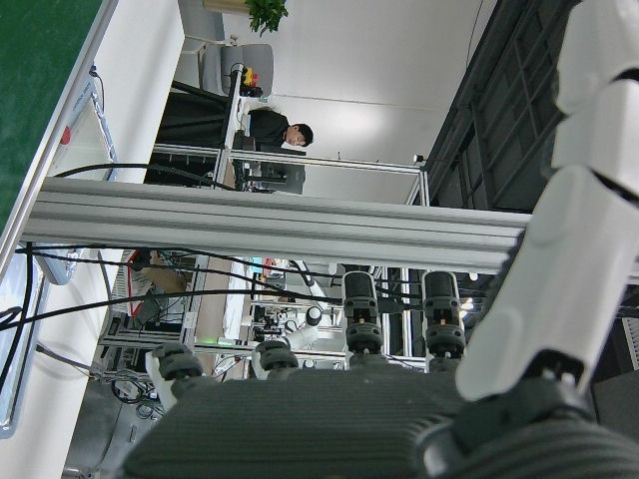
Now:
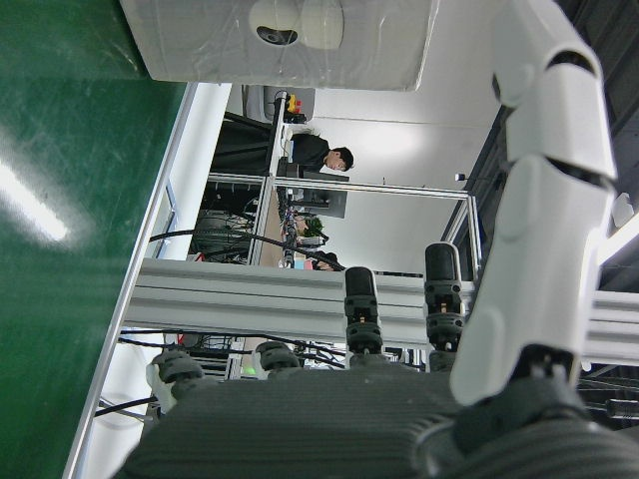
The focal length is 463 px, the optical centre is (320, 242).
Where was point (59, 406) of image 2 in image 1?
out of view
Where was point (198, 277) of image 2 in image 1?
[120, 198]
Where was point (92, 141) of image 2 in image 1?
out of view
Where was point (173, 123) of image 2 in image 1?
[85, 35]
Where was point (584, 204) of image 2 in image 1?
moved
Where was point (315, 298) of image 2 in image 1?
[231, 217]
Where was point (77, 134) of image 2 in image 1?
out of view
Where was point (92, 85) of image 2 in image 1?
out of view
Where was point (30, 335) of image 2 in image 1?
out of view
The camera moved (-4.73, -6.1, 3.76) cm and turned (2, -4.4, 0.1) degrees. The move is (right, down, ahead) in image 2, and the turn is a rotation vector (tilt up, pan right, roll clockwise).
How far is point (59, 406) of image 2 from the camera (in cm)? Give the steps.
Match in image 1: out of view, so can't triangulate
Depth by eye ≈ 22.1 cm
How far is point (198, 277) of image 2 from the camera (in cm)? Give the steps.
Match in image 1: (120, 198)
Lens distortion: small
With the camera's turn undone = (120, 198) rotated by (-2, 4.4, -0.1) degrees = (161, 216)
Shift in y = 216 − 277 = -61 px
Pixels from centre = 216 − 242 = -26 px
Depth = (focal length × move down − pixels from centre × move ahead) / shift = (463 × (-6.1) − (-26) × 3.76) / (-61) = (-2824.3 − (-97.76)) / (-61) = -2726.54 / (-61) = 44.7 cm
